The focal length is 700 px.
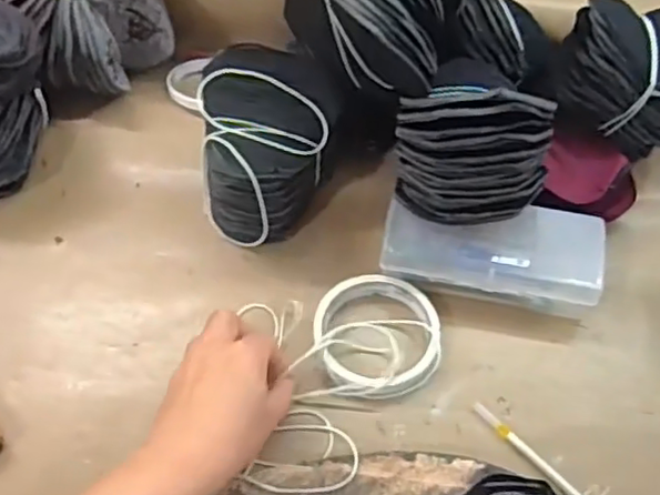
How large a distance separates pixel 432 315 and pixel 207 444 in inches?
7.64

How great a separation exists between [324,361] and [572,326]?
7.54 inches

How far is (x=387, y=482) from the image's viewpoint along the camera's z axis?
43.6cm

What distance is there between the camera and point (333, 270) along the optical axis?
0.539 m

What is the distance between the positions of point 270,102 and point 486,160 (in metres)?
0.170

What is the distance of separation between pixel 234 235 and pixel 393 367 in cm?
16.6

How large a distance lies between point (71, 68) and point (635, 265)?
1.570 ft

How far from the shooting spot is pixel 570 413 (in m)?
0.477

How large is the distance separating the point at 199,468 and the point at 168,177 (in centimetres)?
29.5

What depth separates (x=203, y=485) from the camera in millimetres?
386

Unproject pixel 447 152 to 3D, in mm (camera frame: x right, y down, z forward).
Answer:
(79, -59, 466)

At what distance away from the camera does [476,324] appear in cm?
52.2

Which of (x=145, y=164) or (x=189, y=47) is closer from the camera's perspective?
(x=145, y=164)

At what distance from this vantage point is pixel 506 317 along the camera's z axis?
527mm

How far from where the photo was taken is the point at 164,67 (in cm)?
67.6

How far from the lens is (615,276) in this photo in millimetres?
535

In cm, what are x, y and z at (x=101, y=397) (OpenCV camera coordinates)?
(-15.8, 10.8, 49.2)

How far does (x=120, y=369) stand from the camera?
506mm

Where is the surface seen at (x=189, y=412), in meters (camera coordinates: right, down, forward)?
(-0.080, 0.097, 0.402)
